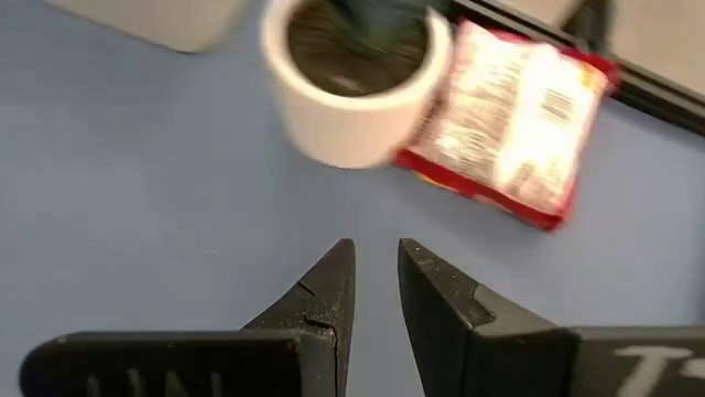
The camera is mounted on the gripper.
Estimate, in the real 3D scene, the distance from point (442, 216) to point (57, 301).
It's about 248 mm.

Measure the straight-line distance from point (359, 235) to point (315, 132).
Estimated: 73 mm.

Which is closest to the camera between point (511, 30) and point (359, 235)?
Pretty sure it's point (359, 235).

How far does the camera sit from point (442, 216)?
The depth is 245 mm.

